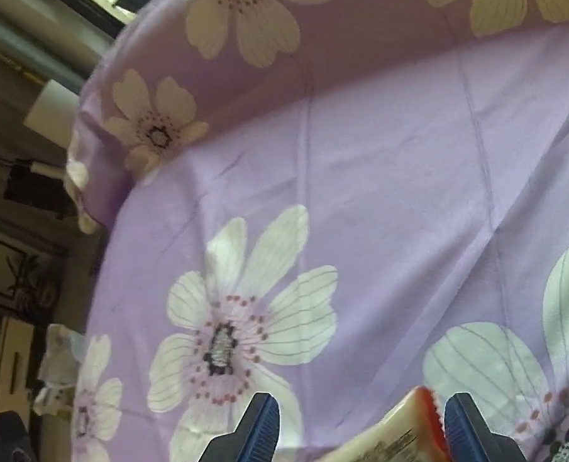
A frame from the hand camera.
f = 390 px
Could you estimate how far pixel [363, 364] is from the camera (cm)? No need to be exact. -> 24 centimeters
Please tell me the depth of pixel [197, 359] as seen from the camera. I need it in cm. No need to be exact. -> 35 centimeters
the depth at pixel [164, 73] (cm)? No need to be exact. -> 54 centimeters
Can you tell me whether pixel [557, 159] or pixel [118, 387] is closer to the camera? -> pixel [557, 159]
Please verify whether the lens is less than 10 centimeters from pixel [514, 113]. Return a boolean. -> false
How far is it from pixel [197, 359] over to pixel [557, 159] (cm)? No need to be exact. -> 35 centimeters
